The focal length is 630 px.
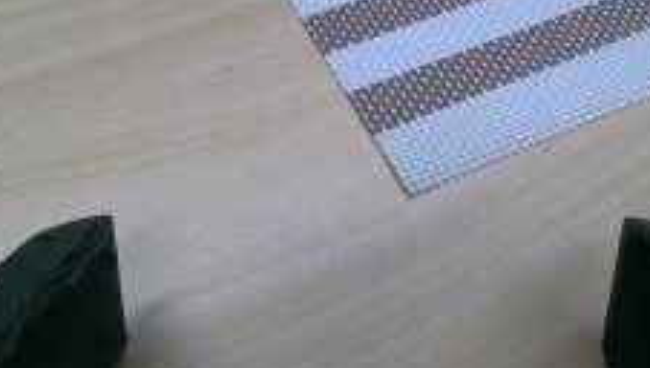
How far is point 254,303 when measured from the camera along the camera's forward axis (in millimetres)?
106

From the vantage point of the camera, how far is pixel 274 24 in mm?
139

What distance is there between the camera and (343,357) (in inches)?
4.01

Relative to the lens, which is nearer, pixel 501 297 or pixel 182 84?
pixel 501 297

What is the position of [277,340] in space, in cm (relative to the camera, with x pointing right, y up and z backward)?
(-0.8, -2.6, -10.3)

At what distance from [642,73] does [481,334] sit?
7.0cm

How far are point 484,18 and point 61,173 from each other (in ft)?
0.311

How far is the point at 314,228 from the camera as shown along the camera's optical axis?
11.4 centimetres

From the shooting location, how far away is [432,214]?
116 mm

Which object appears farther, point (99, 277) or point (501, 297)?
point (501, 297)

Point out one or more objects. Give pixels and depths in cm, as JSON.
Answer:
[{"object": "placemat", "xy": [570, 10], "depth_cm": 14.3}]

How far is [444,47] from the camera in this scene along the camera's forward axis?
0.136 meters

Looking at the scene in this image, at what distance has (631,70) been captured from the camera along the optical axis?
13.4 cm

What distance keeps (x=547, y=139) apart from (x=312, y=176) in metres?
0.047

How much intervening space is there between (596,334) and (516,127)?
0.043 metres

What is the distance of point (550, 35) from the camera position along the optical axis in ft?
0.455

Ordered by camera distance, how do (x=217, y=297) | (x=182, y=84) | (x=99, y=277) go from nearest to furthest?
1. (x=99, y=277)
2. (x=217, y=297)
3. (x=182, y=84)

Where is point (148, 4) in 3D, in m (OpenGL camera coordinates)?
(-0.040, 0.040, -0.142)
